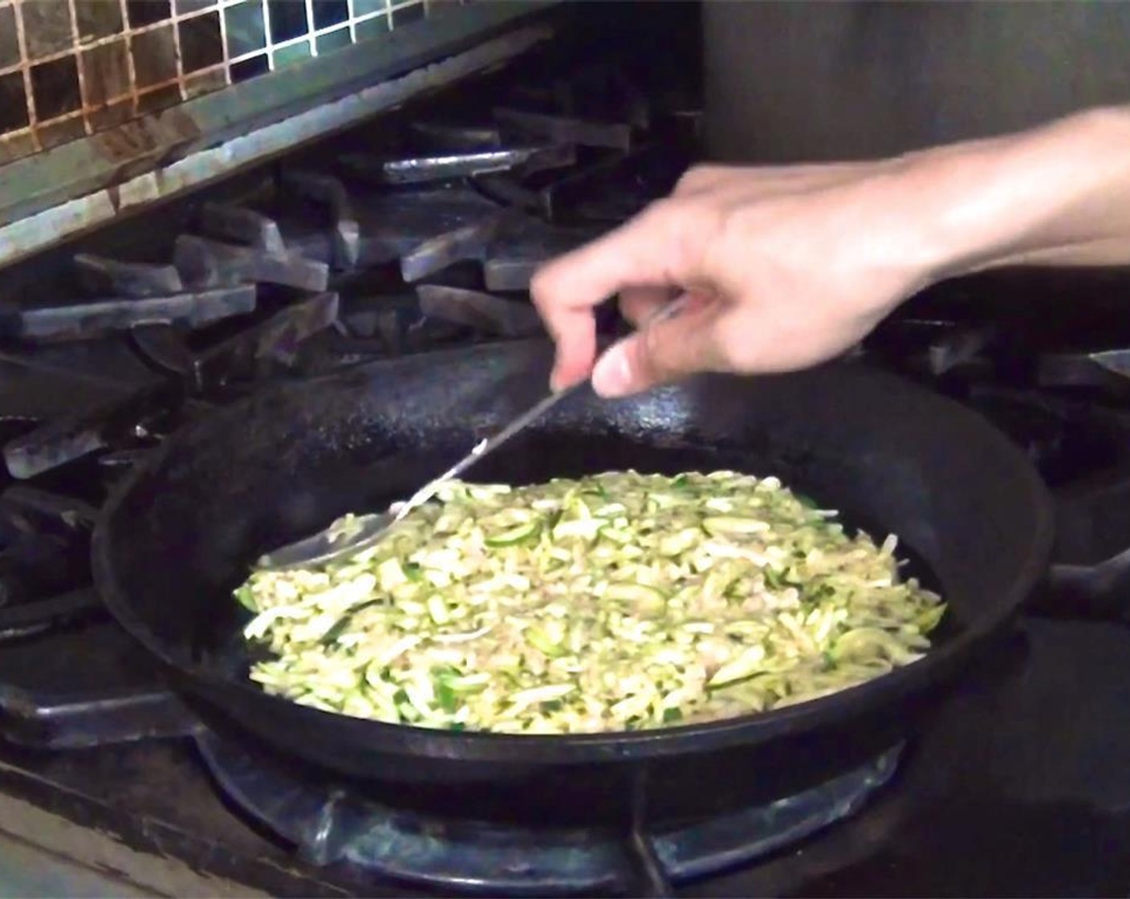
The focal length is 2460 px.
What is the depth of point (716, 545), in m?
0.800
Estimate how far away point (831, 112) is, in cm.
94.2
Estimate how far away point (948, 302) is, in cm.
91.2
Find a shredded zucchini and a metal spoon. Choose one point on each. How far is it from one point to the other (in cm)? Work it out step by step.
Shredded zucchini: pixel (592, 608), depth ≈ 76.9 cm
Metal spoon: pixel (382, 522), depth ≈ 82.7 cm
Gap in the image plane ≈ 7.4 cm
Depth gap = 82.7 − 76.9 = 5.8 cm
Total distance = √(gap in the image plane² + depth gap²) = √(7.4² + 5.8²) = 9.4 cm
